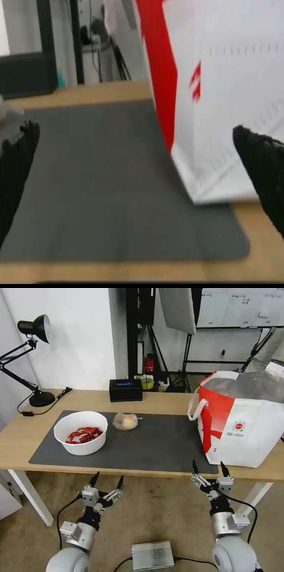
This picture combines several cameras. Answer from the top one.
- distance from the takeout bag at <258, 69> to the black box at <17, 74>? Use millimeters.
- Somewhere around 649 millimeters.
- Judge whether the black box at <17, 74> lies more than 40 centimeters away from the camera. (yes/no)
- Yes.
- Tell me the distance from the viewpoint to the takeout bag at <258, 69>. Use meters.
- Roughly 0.176 meters from the viewpoint.
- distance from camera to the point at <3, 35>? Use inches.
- Close to 29.1 inches.
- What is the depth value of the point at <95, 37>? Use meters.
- It's 2.199 meters away.
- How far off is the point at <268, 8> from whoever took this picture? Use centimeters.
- It's 16.6 centimeters away.
